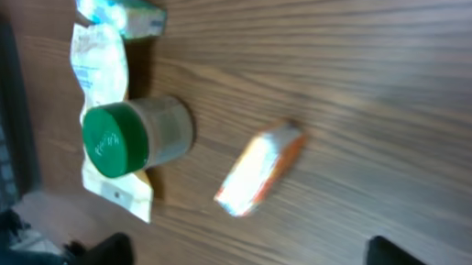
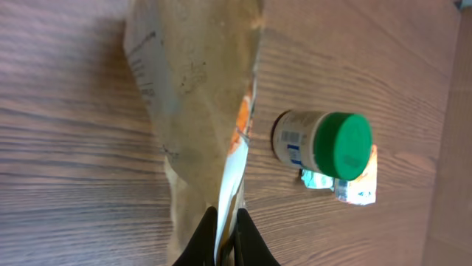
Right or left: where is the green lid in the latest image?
Right

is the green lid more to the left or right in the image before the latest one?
Left

